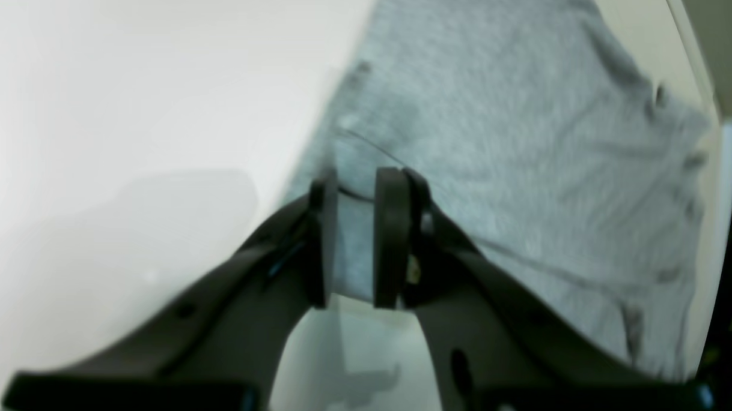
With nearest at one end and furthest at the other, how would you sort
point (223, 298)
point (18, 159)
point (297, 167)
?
point (223, 298) → point (18, 159) → point (297, 167)

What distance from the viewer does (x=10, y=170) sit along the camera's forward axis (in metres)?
0.134

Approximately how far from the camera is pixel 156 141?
0.160 m

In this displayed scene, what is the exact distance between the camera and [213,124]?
0.564 feet

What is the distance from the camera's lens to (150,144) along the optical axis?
0.158 m

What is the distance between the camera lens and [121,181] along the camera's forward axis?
0.154 m

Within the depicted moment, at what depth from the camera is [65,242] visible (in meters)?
0.145

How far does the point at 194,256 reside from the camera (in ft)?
0.564

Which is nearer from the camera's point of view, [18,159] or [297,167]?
[18,159]

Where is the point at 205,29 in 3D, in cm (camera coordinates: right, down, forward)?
(-8.2, -9.0, 16.7)

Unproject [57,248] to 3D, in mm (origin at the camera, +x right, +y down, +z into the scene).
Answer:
(-136, 19, 144)

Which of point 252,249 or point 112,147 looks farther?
point 112,147

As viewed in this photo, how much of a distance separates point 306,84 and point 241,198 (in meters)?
0.077

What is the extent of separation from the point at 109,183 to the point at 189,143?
0.039 metres

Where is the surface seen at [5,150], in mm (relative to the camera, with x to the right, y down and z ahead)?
(-149, -23, 133)

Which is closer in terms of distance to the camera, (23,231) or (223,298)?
(223,298)

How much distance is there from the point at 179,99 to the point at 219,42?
37mm

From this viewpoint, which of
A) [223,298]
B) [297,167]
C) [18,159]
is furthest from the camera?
[297,167]

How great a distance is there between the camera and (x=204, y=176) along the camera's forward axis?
0.172 metres

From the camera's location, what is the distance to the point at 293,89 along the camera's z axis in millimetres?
192

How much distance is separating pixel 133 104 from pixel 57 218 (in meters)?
0.060

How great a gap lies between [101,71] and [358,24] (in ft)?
0.465
